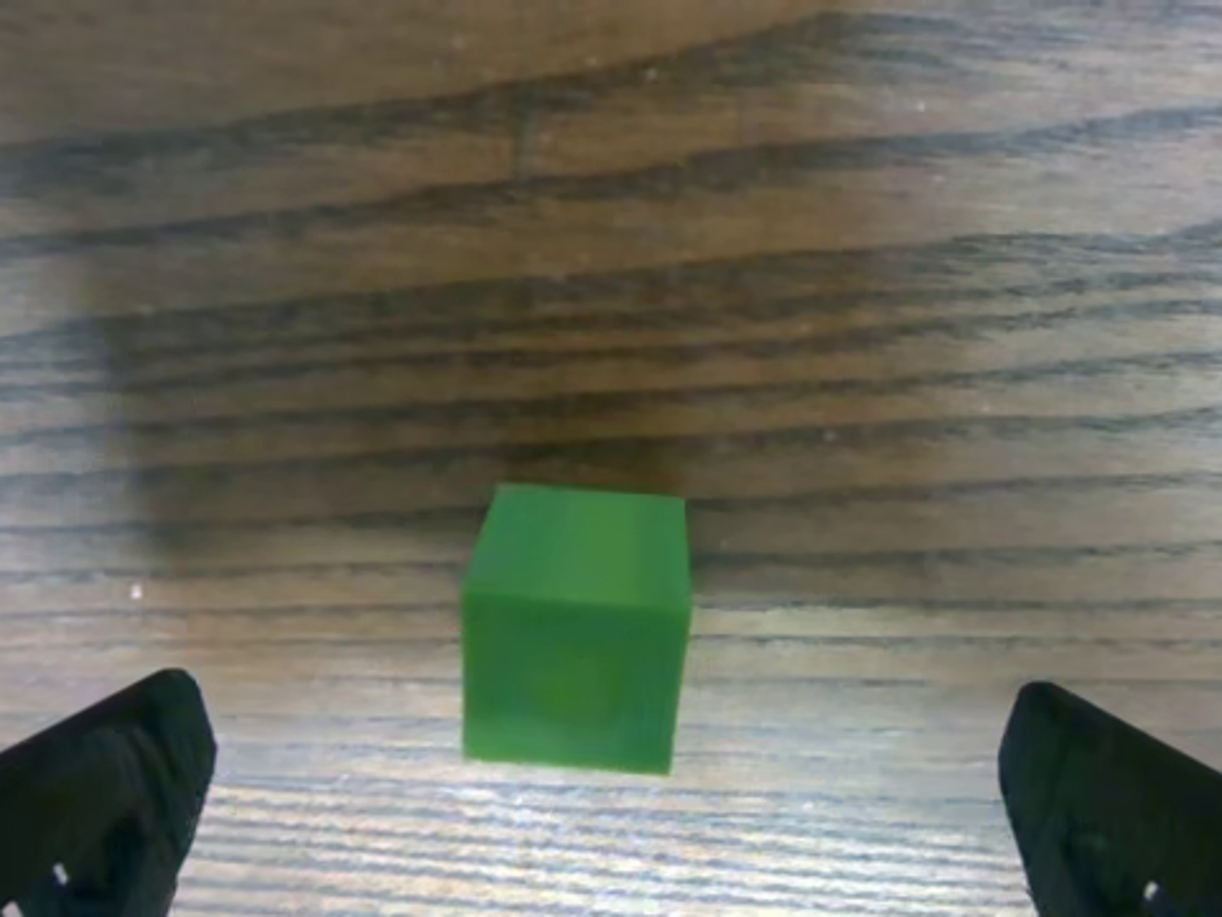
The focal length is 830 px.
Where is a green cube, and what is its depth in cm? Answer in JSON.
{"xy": [581, 627], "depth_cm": 9.3}
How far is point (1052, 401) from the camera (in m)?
0.106
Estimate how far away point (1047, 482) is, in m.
0.110
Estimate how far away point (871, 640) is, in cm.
12.3
